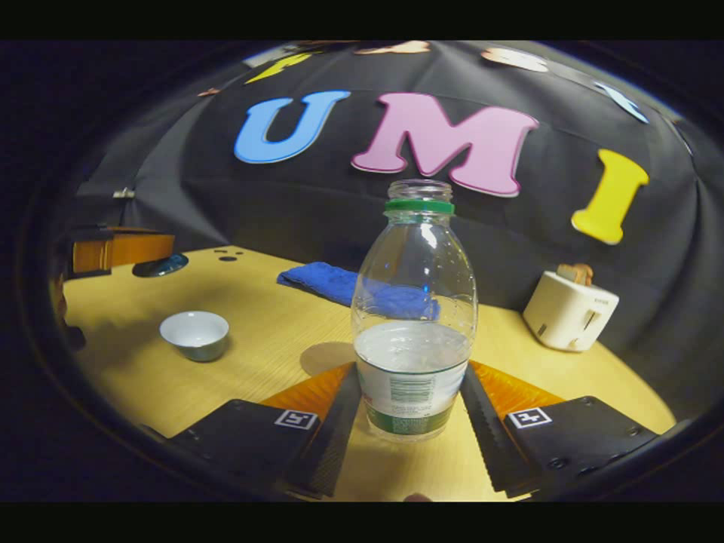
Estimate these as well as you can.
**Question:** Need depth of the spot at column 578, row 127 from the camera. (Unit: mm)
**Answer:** 311 mm

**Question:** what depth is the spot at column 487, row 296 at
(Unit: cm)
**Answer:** 57.7 cm

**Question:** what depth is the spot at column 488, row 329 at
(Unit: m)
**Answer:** 0.438 m

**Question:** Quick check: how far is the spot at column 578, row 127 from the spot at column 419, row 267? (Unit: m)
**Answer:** 0.704 m

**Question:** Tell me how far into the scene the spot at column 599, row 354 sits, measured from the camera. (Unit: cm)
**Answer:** 32.8 cm

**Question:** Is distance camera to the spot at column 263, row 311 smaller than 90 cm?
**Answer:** Yes

